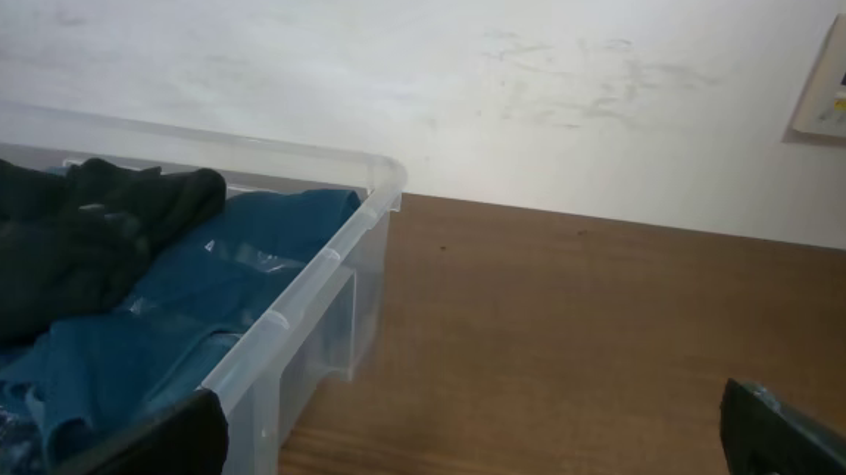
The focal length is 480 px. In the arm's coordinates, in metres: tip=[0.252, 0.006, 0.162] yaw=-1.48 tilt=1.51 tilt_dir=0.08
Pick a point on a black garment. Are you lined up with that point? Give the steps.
Black garment: at (83, 225)
Where the gripper would land if lowered vertically: below the image
Error right in the image ≈ -0.190 m
Error up in the image ≈ 0.153 m
Image right, in the arm's axes = (cos(yaw), sin(yaw)) = (cos(-1.48), sin(-1.48)) = (0.091, -0.996)
Image up, in the arm's axes = (-sin(yaw), cos(yaw)) = (0.996, 0.091)
Move = error right × image right + error up × image up = -0.190 × (0.091, -0.996) + 0.153 × (0.996, 0.091) = (0.135, 0.203) m
Goal = tip + move = (0.252, 0.006) + (0.135, 0.203) = (0.387, 0.209) m
Distance to move = √(0.135² + 0.203²) = 0.244 m
Lined up (within 0.02 m)? 0.244 ≥ 0.02, so no
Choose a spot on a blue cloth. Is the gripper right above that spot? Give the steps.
Blue cloth: at (115, 362)
Where the gripper would land if lowered vertically: below the image
Error right in the image ≈ -0.140 m
Error up in the image ≈ 0.087 m
Image right, in the arm's axes = (cos(yaw), sin(yaw)) = (cos(-1.48), sin(-1.48)) = (0.091, -0.996)
Image up, in the arm's axes = (-sin(yaw), cos(yaw)) = (0.996, 0.091)
Move = error right × image right + error up × image up = -0.140 × (0.091, -0.996) + 0.087 × (0.996, 0.091) = (0.074, 0.147) m
Goal = tip + move = (0.252, 0.006) + (0.074, 0.147) = (0.326, 0.153) m
Distance to move = √(0.074² + 0.147²) = 0.165 m
Lined up (within 0.02 m)? 0.165 ≥ 0.02, so no
